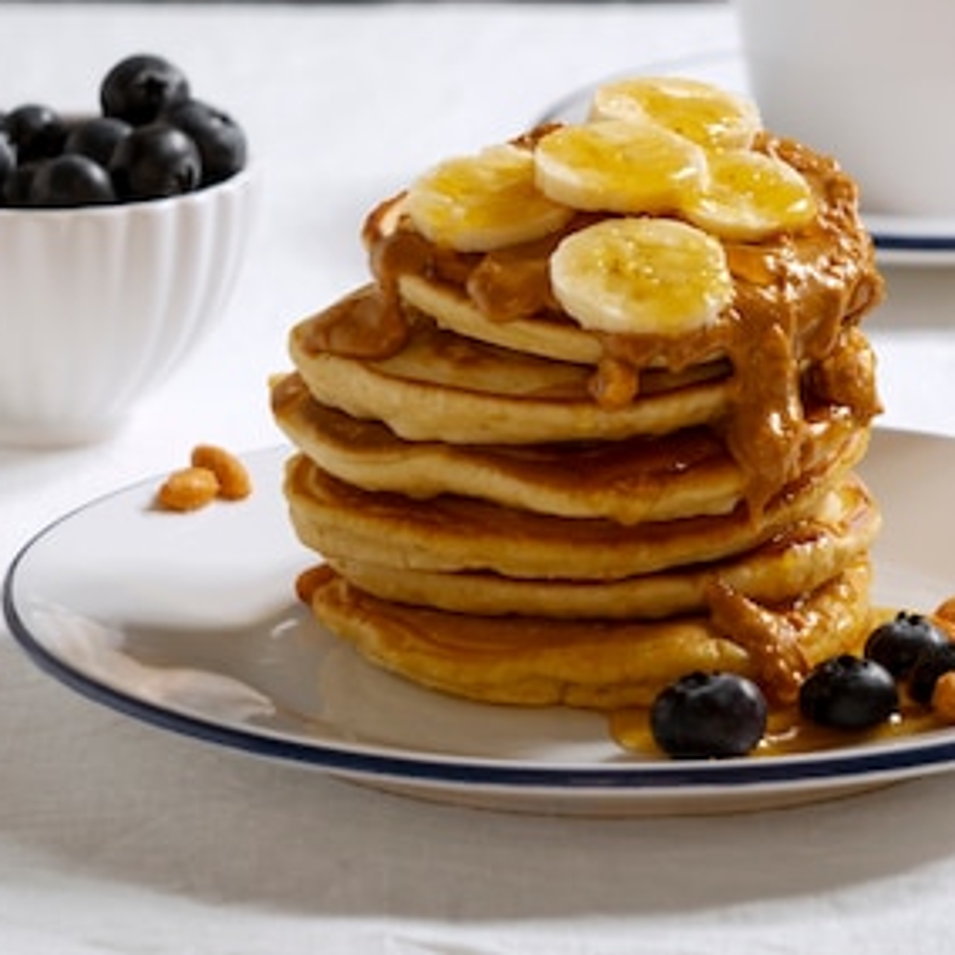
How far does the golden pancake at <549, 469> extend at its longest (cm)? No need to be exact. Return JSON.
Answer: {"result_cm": 9}
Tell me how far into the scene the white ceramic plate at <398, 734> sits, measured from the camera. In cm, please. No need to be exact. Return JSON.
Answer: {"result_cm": 82}
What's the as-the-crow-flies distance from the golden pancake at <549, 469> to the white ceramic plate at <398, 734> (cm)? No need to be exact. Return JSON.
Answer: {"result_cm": 5}
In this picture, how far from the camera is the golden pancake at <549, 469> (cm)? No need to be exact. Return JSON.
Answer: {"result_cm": 82}
